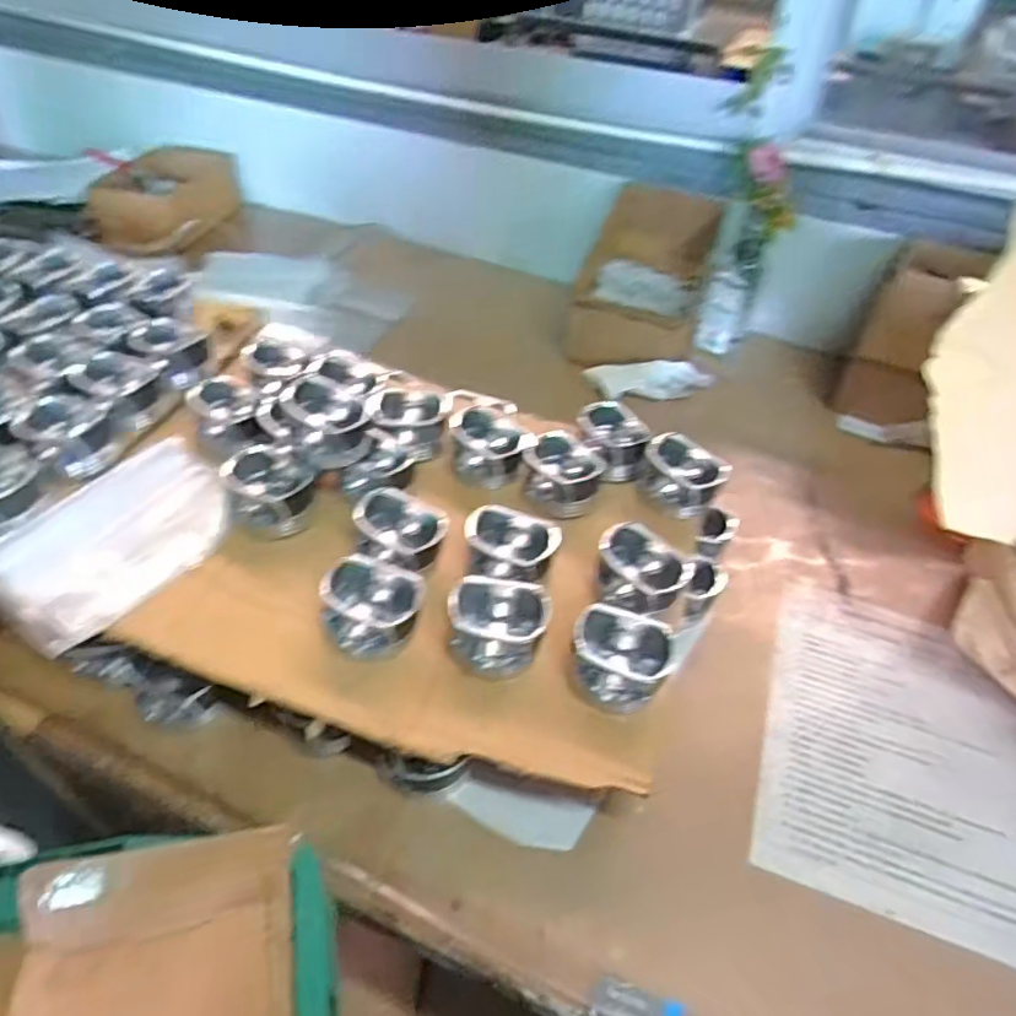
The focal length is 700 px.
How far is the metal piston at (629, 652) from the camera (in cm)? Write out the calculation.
Opposite edges: (619, 608), (619, 713)
True size ~ 8.0 cm
Apparent size = 713 - 608 = 105 px
Depth = focal length * true size / apparent size = 700 * 8.0 / 105 = 53.3 cm
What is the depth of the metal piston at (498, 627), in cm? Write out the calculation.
Opposite edges: (446, 613), (550, 613)
True size ~ 8.3 cm
Apparent size = 550 - 446 = 104 px
Depth = focal length * true size / apparent size = 700 * 8.3 / 104 = 55.9 cm
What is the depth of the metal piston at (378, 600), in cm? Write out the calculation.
Opposite edges: (320, 606), (422, 606)
True size ~ 8.2 cm
Apparent size = 422 - 320 = 102 px
Depth = focal length * true size / apparent size = 700 * 8.2 / 102 = 56.3 cm
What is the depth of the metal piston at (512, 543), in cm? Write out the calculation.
Opposite edges: (465, 541), (561, 541)
True size ~ 8.4 cm
Apparent size = 561 - 465 = 96 px
Depth = focal length * true size / apparent size = 700 * 8.4 / 96 = 61.2 cm
